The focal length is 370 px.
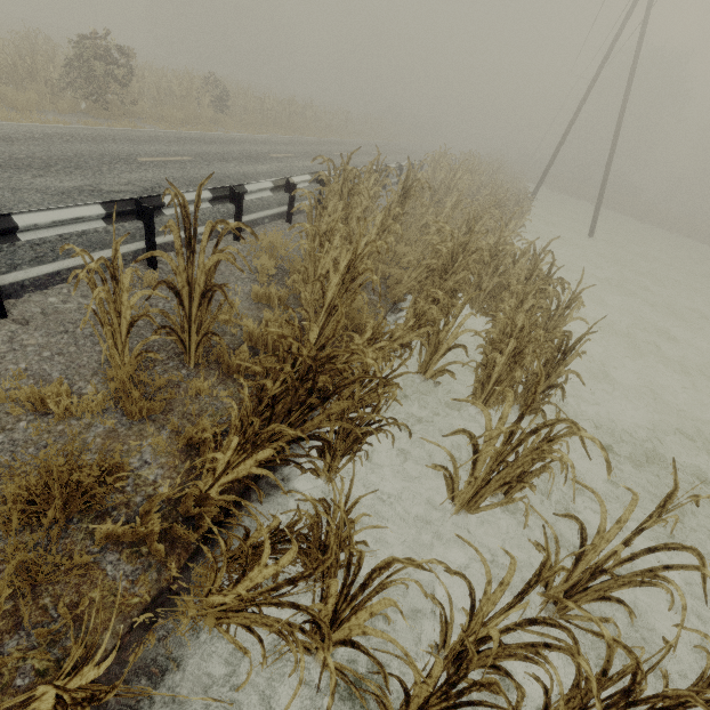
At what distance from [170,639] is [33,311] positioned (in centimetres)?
378

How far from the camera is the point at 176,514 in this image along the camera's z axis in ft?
9.25

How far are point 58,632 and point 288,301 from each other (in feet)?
14.6

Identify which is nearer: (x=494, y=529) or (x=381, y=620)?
(x=381, y=620)

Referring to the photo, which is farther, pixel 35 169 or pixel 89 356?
pixel 35 169

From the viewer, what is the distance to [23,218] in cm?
392

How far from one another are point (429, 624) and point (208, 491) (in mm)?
2126

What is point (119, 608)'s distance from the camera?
231cm

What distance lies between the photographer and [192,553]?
273 cm

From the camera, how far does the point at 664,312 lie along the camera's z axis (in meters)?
13.3

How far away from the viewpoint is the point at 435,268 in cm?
613

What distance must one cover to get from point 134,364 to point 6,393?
42.6 inches

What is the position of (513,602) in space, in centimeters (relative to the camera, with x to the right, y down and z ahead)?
(89, 140, 207)

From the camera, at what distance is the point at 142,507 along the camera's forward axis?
8.77 ft

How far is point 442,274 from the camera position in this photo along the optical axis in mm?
6230

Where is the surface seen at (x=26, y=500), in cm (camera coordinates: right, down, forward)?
(-217, 96, 239)

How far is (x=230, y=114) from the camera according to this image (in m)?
21.7

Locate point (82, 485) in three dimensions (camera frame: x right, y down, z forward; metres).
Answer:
(-1.79, 0.86, 2.38)

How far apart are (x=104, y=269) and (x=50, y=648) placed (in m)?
4.50

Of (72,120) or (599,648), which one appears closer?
(599,648)

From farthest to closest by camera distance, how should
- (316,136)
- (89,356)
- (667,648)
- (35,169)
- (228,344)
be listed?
1. (316,136)
2. (35,169)
3. (228,344)
4. (89,356)
5. (667,648)

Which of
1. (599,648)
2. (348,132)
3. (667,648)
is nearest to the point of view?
(667,648)

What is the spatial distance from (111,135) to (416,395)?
11.8 meters
